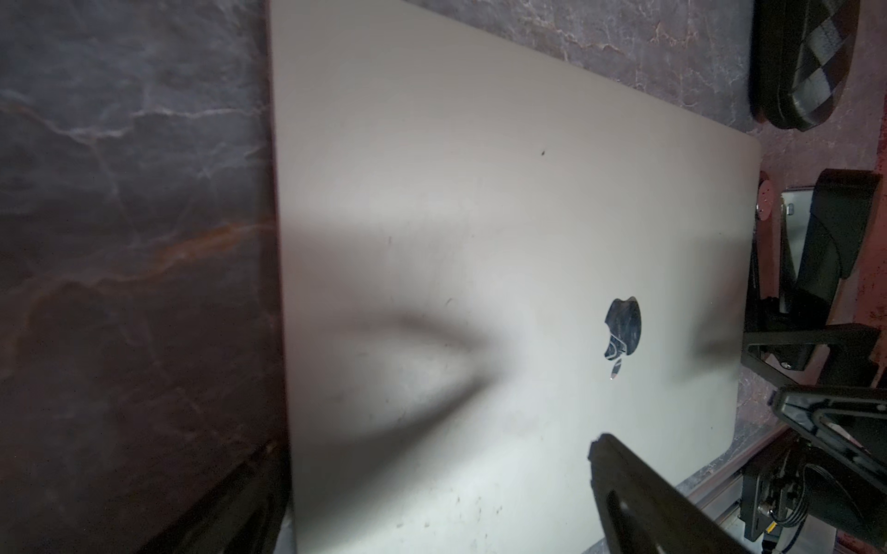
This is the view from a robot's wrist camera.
What's the move from fingertips to the laptop, per gripper axis?
A) right by 29 millimetres, down by 54 millimetres, forward by 51 millimetres
B) right by 29 millimetres, up by 54 millimetres, forward by 51 millimetres
C) left by 29 millimetres, down by 54 millimetres, forward by 51 millimetres
D) left by 29 millimetres, up by 54 millimetres, forward by 51 millimetres
B) right by 29 millimetres, up by 54 millimetres, forward by 51 millimetres
